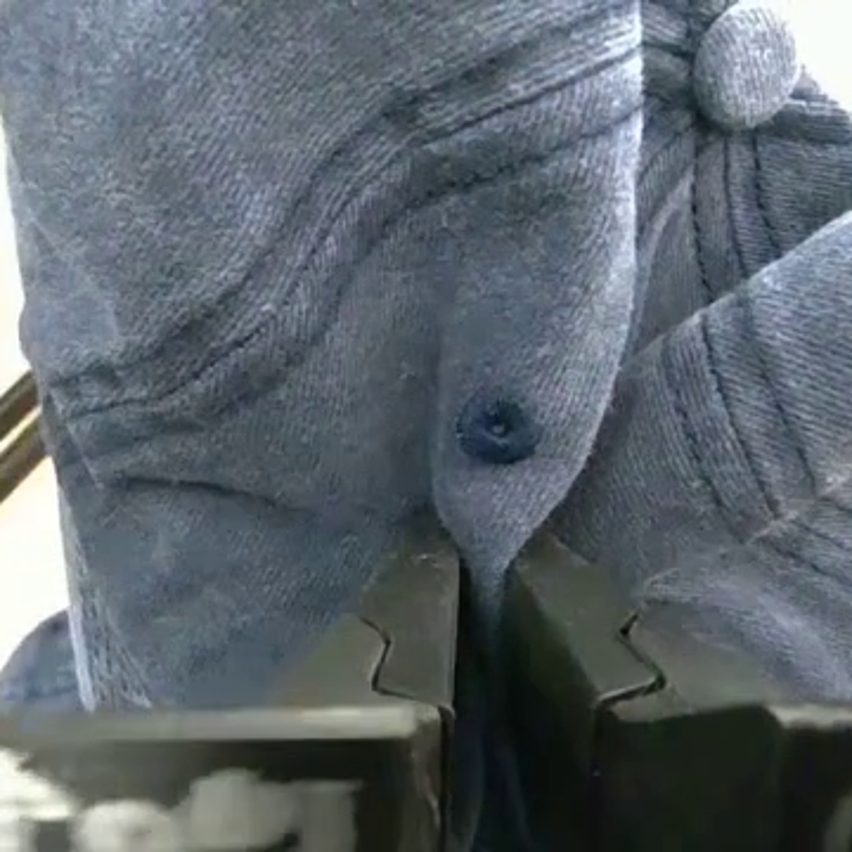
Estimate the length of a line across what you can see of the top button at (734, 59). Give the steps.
Actual size: about 1.6 cm
Endpoints: (704, 39), (788, 95)
Size in pixels = sqrt((788 - 704)^2 + (95 - 39)^2) = 101 px
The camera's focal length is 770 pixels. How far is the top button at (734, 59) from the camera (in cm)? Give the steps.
Depth = focal length * actual size / size in pixels = 770 * 1.6 / 101 = 12.2 cm
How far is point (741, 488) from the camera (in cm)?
10.5
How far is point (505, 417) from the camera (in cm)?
9.8
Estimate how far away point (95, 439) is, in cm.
11.9
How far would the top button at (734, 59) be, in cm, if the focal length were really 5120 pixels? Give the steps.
Depth = focal length * actual size / size in pixels = 5120 * 1.6 / 101 = 81.1 cm
